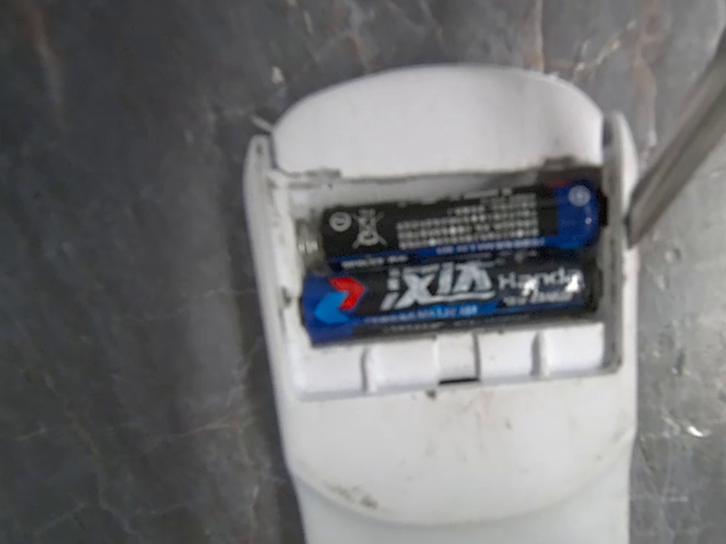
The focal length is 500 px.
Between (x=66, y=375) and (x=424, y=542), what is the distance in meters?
0.073

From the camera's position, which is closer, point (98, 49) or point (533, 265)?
point (533, 265)

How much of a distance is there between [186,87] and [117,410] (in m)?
0.057

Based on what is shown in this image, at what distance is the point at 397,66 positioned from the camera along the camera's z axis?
0.087 m

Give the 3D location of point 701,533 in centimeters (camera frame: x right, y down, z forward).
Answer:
(6.8, 4.9, 8.3)

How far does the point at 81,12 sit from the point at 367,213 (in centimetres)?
5.8

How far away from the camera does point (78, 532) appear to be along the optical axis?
111 mm

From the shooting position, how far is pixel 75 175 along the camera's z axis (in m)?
0.101

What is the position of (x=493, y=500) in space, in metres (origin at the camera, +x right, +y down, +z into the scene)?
(0.020, 0.033, 0.072)

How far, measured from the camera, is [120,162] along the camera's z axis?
0.099 metres

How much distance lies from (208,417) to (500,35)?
0.274 feet

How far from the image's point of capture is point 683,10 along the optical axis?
7.5 cm

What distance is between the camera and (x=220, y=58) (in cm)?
9.3

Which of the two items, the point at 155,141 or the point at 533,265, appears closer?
the point at 533,265

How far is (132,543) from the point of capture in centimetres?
10.9

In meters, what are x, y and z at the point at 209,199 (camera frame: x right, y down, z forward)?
(-0.025, -0.011, 0.096)

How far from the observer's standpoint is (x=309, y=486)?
80 mm

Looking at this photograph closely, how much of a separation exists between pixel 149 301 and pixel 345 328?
4.3 cm

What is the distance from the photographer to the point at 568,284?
0.071 metres

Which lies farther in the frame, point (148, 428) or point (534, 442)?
point (148, 428)

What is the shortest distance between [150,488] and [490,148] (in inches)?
3.53
